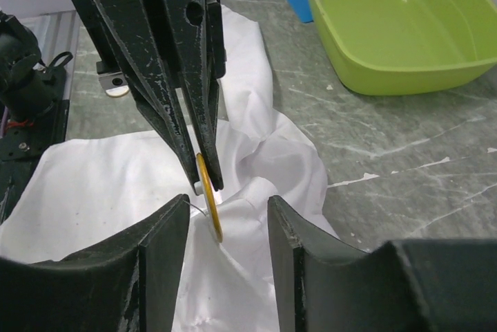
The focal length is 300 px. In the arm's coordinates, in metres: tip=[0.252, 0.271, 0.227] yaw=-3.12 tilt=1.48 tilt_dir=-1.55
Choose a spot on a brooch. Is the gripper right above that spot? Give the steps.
Brooch: pixel (208, 197)
Where the gripper would land: (237, 295)
Gap right in the image ≈ -0.009 m
Gap up in the image ≈ -0.005 m (measured in the arm's xy plane; from this camera angle, the point appears above the landing spot)
Image right, in the arm's axes = (cos(yaw), sin(yaw)) = (cos(-3.12), sin(-3.12)) = (-1.000, -0.022)
Image up, in the arm's axes = (-sin(yaw), cos(yaw)) = (0.022, -1.000)
Move = gap right × image right + gap up × image up = -0.009 × (-1.000, -0.022) + (-0.005) × (0.022, -1.000) = (0.009, 0.005) m
New position = tip + move = (0.252, 0.271) + (0.009, 0.005) = (0.261, 0.276) m
Length of the move = √(0.009² + 0.005²) = 0.010 m
Lined up (within 0.02 m)? 0.010 < 0.02, so yes
